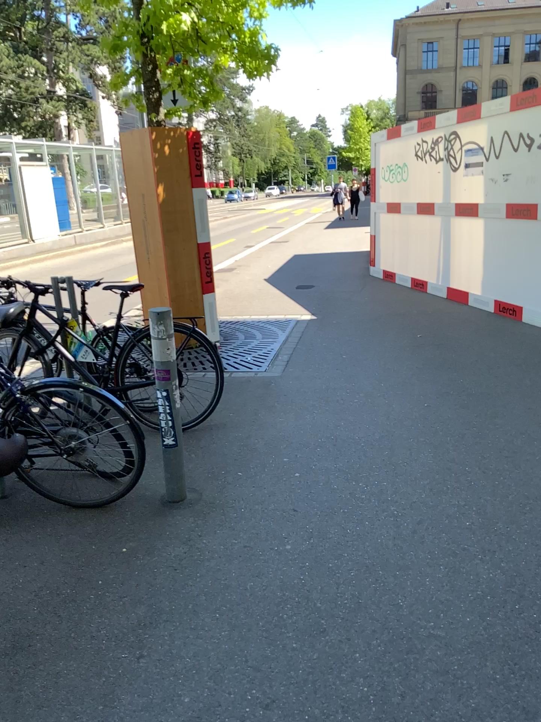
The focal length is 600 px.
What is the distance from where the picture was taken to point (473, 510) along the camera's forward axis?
2.65 m

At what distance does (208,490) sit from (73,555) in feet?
2.38

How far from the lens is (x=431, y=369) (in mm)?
4621

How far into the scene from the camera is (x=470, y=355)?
4918 mm

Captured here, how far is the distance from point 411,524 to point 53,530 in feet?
5.30

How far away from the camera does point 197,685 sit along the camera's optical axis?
71.8 inches

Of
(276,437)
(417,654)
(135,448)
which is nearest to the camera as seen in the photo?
(417,654)

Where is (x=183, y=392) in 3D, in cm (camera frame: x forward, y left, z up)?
(444, 65, -24)

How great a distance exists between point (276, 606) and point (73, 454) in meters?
1.36

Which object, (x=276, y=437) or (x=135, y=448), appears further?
(x=276, y=437)

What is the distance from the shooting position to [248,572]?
2350 millimetres

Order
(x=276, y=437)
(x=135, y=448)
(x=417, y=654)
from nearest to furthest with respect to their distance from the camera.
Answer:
(x=417, y=654), (x=135, y=448), (x=276, y=437)

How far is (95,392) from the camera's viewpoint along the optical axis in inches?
108

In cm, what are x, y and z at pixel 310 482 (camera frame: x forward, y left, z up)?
(303, -19, -62)

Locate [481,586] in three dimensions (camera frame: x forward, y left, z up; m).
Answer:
(2.17, -0.76, -0.82)

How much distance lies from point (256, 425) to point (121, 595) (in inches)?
65.6

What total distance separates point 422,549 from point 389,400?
1.73 metres

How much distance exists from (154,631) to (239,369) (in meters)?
3.06

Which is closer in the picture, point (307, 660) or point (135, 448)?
point (307, 660)

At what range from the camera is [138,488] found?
10.2 feet

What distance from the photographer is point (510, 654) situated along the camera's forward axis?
6.12ft

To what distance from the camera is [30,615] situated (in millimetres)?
2199
